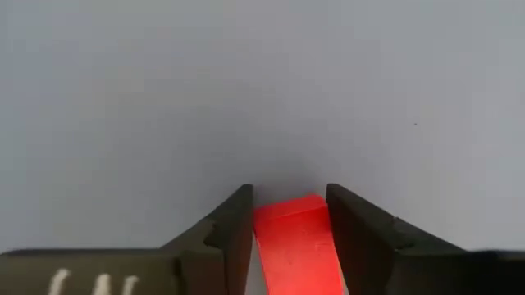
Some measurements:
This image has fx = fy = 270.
Question: Say the depth of the small red block located at (295, 238). No need to be exact.
Answer: Around 96 mm.

Question: I'm trying to aim at the small red block located at (295, 238) — tell me the sideways and up/down shift. No need to be exact.
Answer: 1 mm to the right / 9 mm down.

